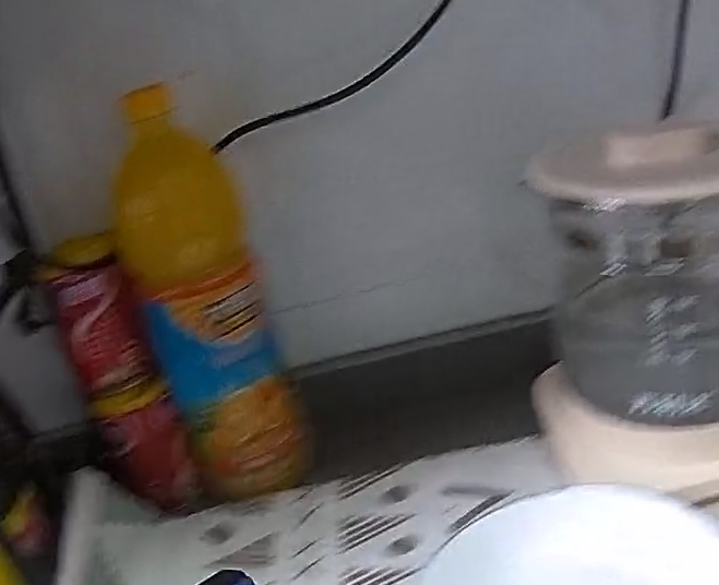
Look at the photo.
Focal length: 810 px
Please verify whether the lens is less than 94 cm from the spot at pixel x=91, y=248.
yes
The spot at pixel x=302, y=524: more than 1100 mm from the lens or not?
no
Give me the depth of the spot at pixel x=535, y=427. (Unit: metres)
It's 0.535 m away.
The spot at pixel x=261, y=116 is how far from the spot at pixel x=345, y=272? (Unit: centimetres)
It's about 12.8 cm.
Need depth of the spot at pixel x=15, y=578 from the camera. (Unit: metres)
About 0.422 m.
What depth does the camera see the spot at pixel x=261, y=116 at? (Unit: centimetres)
I'd say 53.2 cm.
